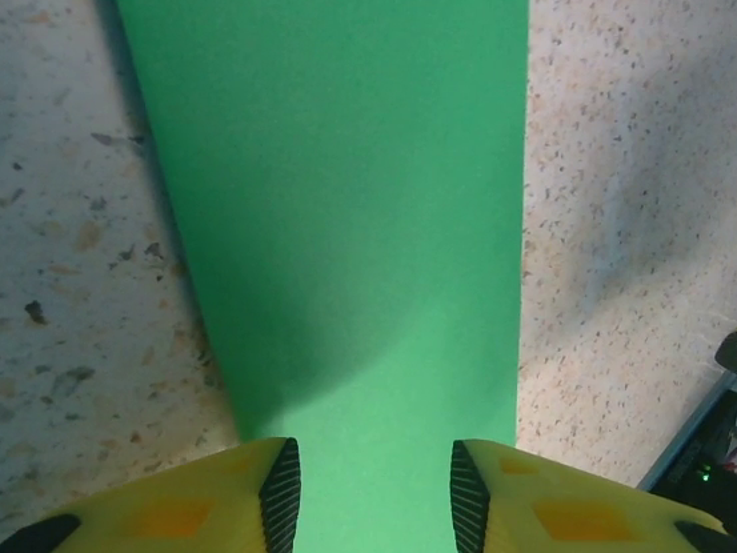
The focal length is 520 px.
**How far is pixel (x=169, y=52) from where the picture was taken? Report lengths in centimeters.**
Approx. 7.3 centimeters

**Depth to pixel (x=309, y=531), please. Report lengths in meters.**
Approx. 0.122 meters

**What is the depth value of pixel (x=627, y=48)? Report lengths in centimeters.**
Approx. 15.7 centimeters

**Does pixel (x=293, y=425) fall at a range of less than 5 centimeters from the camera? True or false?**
False

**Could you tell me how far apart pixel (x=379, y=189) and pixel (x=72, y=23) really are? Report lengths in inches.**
Approx. 2.3 inches

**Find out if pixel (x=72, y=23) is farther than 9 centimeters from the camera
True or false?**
False

